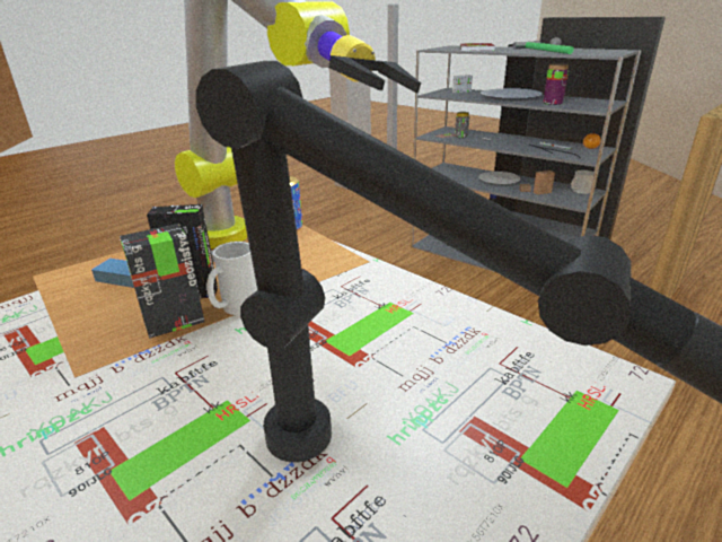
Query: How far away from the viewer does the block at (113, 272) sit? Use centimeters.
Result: 95.8cm.
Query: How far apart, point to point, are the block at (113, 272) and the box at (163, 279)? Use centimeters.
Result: 24.9cm.
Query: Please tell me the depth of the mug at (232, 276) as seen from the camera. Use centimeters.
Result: 82.8cm.
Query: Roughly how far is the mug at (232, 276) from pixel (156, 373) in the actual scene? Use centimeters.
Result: 19.6cm.
